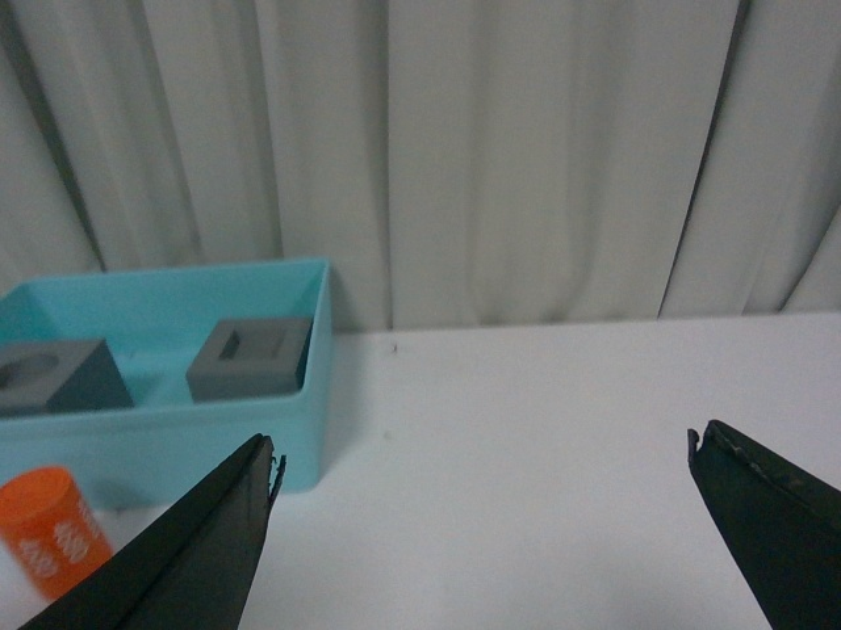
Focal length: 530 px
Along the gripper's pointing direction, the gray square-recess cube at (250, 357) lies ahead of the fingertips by 11.8 inches.
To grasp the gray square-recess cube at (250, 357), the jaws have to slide left.
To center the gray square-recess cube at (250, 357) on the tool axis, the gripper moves 6.2 inches to the left and 7.3 inches down.
